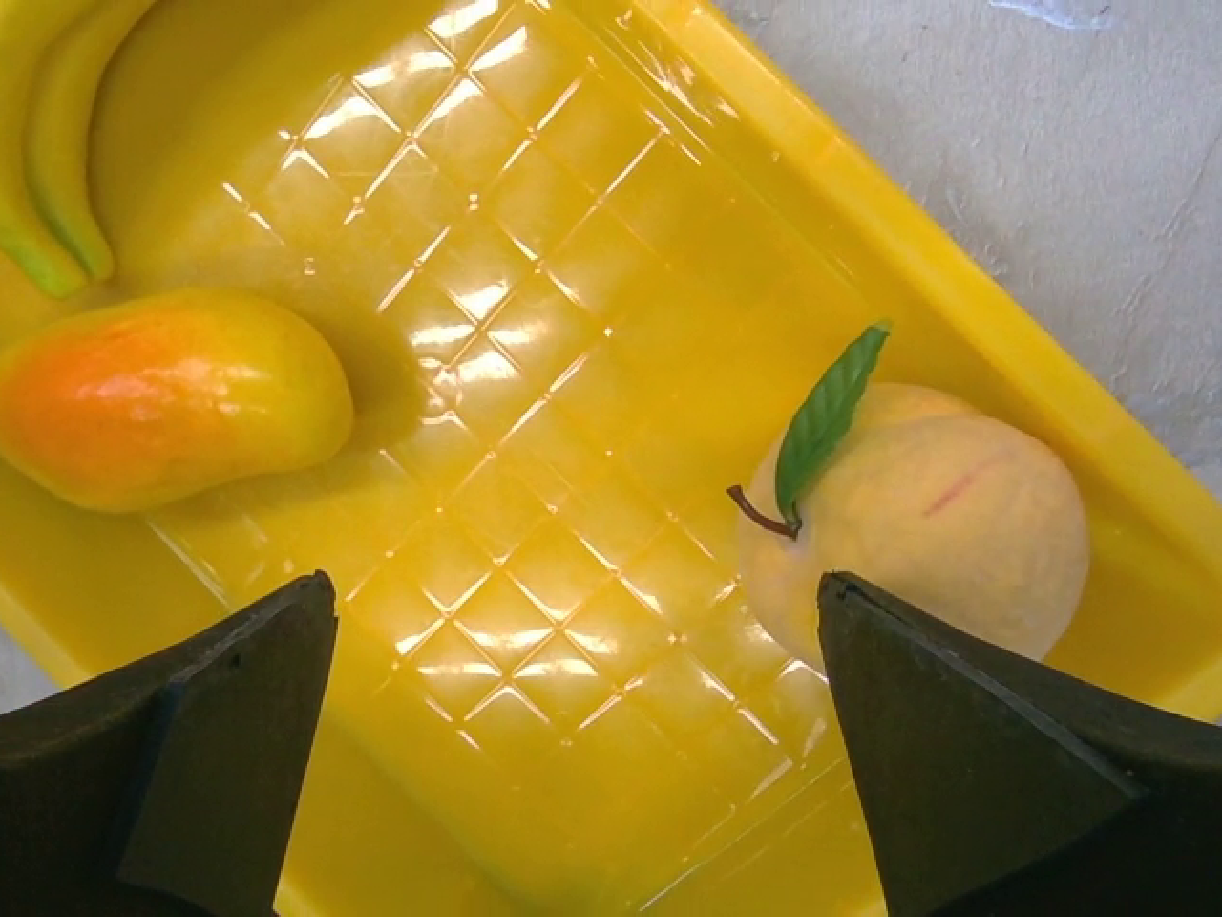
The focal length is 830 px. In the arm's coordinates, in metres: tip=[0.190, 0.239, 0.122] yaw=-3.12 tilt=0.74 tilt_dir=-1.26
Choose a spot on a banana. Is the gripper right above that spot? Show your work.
Banana: pixel (84, 48)
Going straight down, the gripper lands at: (666, 519)
Gap right in the picture ≈ -0.162 m
Gap up in the picture ≈ 0.136 m
Picture right, in the arm's axes = (cos(yaw), sin(yaw)) = (cos(-3.12), sin(-3.12)) = (-1.000, -0.022)
Picture up, in the arm's axes = (-sin(yaw), cos(yaw)) = (0.022, -1.000)
Move = gap right × picture right + gap up × picture up = -0.162 × (-1.000, -0.022) + 0.136 × (0.022, -1.000) = (0.165, -0.132) m
Goal = tip + move = (0.190, 0.239) + (0.165, -0.132) = (0.355, 0.107) m
Length of the move = √(0.165² + (-0.132)²) = 0.211 m
Lined up (within 0.02 m)? 0.211 ≥ 0.02, so no
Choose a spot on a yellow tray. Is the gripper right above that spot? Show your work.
Yellow tray: pixel (579, 230)
Going straight down, the gripper lands at: (666, 519)
Gap right in the picture ≈ -0.025 m
Gap up in the picture ≈ 0.086 m
Picture right, in the arm's axes = (cos(yaw), sin(yaw)) = (cos(-3.12), sin(-3.12)) = (-1.000, -0.022)
Picture up, in the arm's axes = (-sin(yaw), cos(yaw)) = (0.022, -1.000)
Move = gap right × picture right + gap up × picture up = -0.025 × (-1.000, -0.022) + 0.086 × (0.022, -1.000) = (0.027, -0.085) m
Goal = tip + move = (0.190, 0.239) + (0.027, -0.085) = (0.217, 0.154) m
Length of the move = √(0.027² + (-0.085)²) = 0.089 m
Lined up (within 0.02 m)? 0.089 ≥ 0.02, so no
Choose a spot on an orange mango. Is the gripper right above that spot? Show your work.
Orange mango: pixel (174, 392)
Going straight down, the gripper lands at: (666, 519)
Gap right in the picture ≈ -0.124 m
Gap up in the picture ≈ 0.039 m
Picture right, in the arm's axes = (cos(yaw), sin(yaw)) = (cos(-3.12), sin(-3.12)) = (-1.000, -0.022)
Picture up, in the arm's axes = (-sin(yaw), cos(yaw)) = (0.022, -1.000)
Move = gap right × picture right + gap up × picture up = -0.124 × (-1.000, -0.022) + 0.039 × (0.022, -1.000) = (0.125, -0.036) m
Goal = tip + move = (0.190, 0.239) + (0.125, -0.036) = (0.315, 0.203) m
Length of the move = √(0.125² + (-0.036)²) = 0.130 m
Lined up (within 0.02 m)? 0.130 ≥ 0.02, so no
